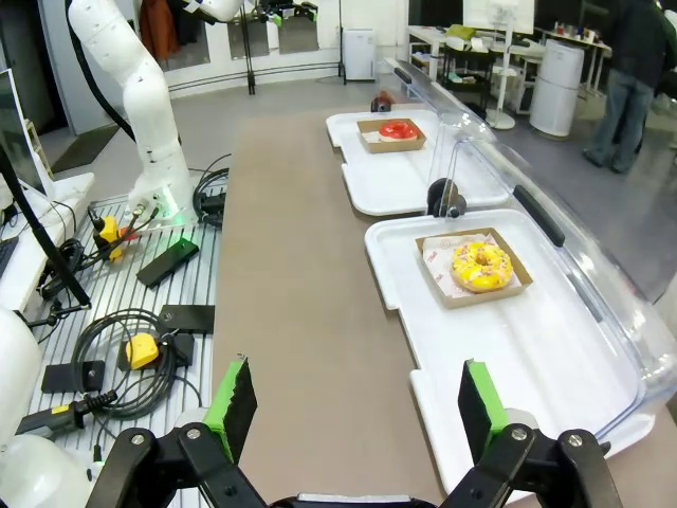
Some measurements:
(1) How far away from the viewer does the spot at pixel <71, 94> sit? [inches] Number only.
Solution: 123.9
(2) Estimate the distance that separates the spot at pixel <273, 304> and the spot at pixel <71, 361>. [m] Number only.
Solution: 0.452
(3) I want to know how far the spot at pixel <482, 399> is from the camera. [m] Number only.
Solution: 0.105
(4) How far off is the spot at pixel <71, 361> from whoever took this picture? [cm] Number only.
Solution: 60.1
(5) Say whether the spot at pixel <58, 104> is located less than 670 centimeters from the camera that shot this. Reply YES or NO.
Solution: YES
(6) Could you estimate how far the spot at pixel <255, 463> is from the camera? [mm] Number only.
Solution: 377
